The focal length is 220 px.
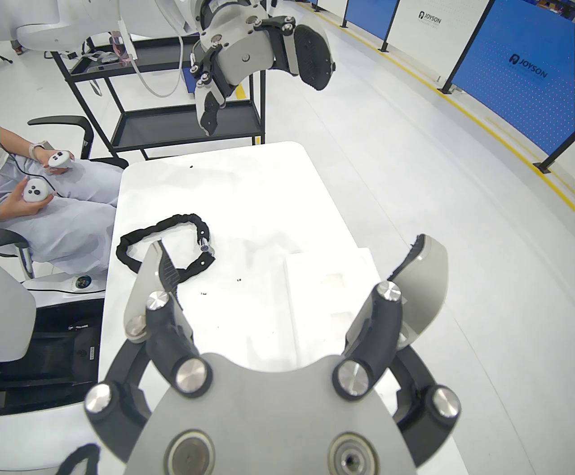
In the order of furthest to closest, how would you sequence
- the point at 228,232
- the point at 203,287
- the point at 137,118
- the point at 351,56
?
1. the point at 351,56
2. the point at 137,118
3. the point at 228,232
4. the point at 203,287

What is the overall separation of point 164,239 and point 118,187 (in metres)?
0.370

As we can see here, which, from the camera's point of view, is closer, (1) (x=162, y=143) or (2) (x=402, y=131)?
(1) (x=162, y=143)

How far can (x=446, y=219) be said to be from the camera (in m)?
1.415

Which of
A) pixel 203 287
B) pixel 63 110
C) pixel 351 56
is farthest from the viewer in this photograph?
pixel 351 56

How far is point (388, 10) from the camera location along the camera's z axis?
2795 millimetres

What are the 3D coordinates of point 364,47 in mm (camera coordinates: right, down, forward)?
(1363, -2945, 3301)

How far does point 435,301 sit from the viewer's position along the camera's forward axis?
81 millimetres

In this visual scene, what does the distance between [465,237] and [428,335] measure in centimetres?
74.7

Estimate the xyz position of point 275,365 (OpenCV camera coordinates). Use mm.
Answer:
(-12, 259, 403)

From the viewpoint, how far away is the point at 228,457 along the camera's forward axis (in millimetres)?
44

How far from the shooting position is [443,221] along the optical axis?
1.404 metres

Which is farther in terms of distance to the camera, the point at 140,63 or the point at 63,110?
the point at 63,110

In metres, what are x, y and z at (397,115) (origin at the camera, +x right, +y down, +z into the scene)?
(1.192, -1.167, 2.125)

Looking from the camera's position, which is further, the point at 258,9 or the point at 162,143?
the point at 162,143

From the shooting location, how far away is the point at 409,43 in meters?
2.750

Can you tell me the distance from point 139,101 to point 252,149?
2.047 m

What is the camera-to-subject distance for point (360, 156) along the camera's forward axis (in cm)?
170.8

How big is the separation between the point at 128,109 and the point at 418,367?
2.627m

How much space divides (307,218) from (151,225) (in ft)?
1.349

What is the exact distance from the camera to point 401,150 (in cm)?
180.0

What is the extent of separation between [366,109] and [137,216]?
7.600ft

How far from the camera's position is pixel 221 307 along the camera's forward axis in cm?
45.5
